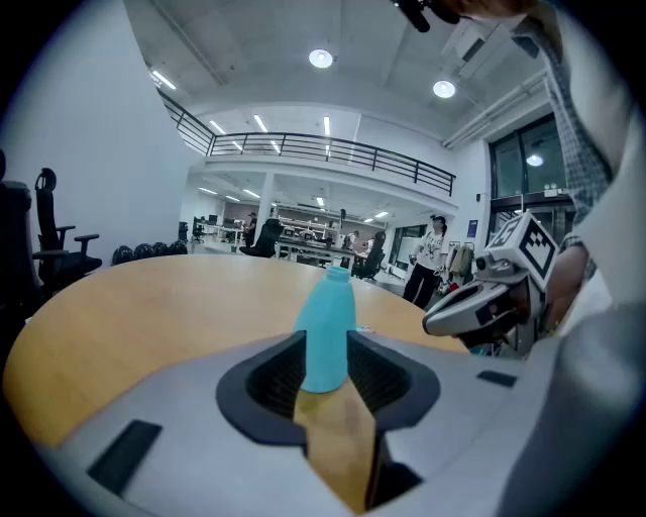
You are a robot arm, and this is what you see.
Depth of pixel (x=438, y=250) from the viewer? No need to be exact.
176 centimetres
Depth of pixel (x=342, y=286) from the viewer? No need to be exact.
13 centimetres
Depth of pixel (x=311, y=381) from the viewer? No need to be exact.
13 centimetres
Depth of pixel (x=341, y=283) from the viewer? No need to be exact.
13 centimetres
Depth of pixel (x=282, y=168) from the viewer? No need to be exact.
337 centimetres
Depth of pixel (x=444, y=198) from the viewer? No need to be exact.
316 centimetres
